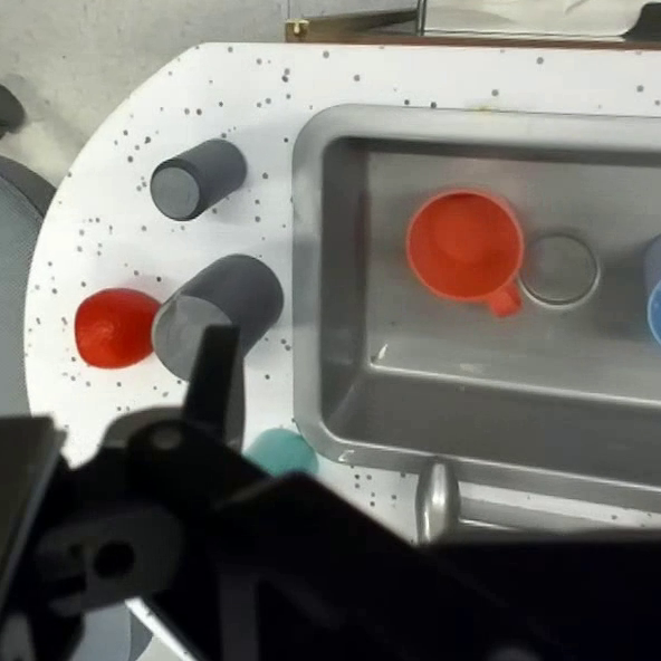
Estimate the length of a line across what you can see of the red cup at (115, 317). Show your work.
Physical span ≈ 4.2 cm
Edges: (108, 367), (120, 288)
Span in pixels = √((120 - 108)² + (367 - 288)²) = 80 px
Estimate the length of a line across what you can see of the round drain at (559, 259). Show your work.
Physical span ≈ 4.0 cm
Edges: (559, 233), (559, 306)
Span in pixels = 306 - 233 = 73 px
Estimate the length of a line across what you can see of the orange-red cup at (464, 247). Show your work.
Physical span ≈ 6.2 cm
Edges: (462, 300), (468, 190)
Span in pixels = √((468 - 462)² + (300 - 190)²) = 110 px
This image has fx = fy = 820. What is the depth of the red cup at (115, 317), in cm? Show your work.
Distance from the camera = focal length × physical span / span in pixels = 820 × 4.2 / 80 = 43.0 cm
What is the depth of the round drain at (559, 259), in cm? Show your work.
Distance from the camera = focal length × physical span / span in pixels = 820 × 4.0 / 73 = 44.9 cm
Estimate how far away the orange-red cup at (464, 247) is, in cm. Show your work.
Distance from the camera = focal length × physical span / span in pixels = 820 × 6.2 / 110 = 46.2 cm
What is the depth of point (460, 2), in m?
0.488
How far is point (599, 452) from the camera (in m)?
0.417
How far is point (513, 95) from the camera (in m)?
0.358
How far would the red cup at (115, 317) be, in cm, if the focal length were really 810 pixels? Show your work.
Distance from the camera = focal length × physical span / span in pixels = 810 × 4.2 / 80 = 42.5 cm
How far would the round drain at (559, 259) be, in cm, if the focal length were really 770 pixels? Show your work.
Distance from the camera = focal length × physical span / span in pixels = 770 × 4.0 / 73 = 42.2 cm
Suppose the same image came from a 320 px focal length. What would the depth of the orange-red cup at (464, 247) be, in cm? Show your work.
Distance from the camera = focal length × physical span / span in pixels = 320 × 6.2 / 110 = 18.0 cm
